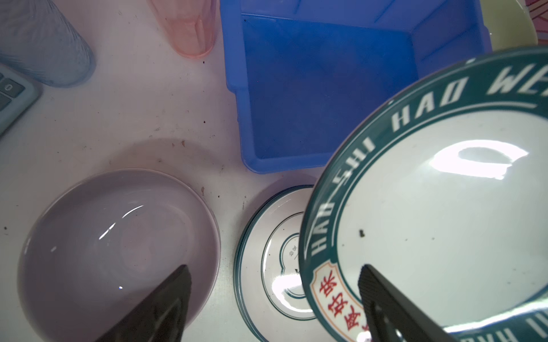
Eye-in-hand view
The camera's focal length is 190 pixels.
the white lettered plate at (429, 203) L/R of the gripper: Right
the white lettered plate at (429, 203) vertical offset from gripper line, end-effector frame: 0.4 inches up
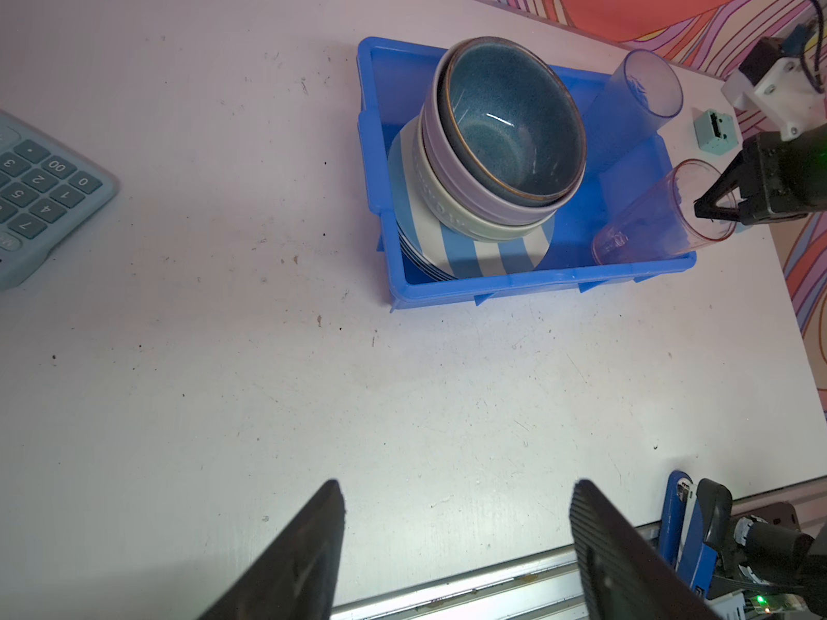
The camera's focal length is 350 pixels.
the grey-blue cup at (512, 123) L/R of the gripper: Right
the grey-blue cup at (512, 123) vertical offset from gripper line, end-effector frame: 3.3 inches up
